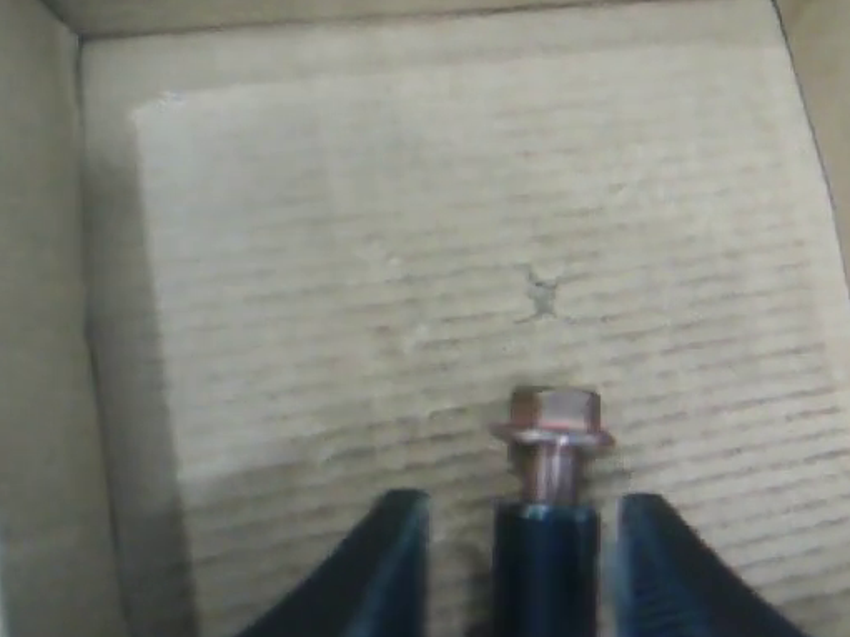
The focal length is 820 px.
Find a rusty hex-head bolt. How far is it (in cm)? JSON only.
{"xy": [554, 431], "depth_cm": 13.7}
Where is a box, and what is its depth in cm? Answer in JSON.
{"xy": [306, 208], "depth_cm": 14.8}
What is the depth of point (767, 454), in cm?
15.9
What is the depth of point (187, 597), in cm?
13.3
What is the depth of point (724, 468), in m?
0.156
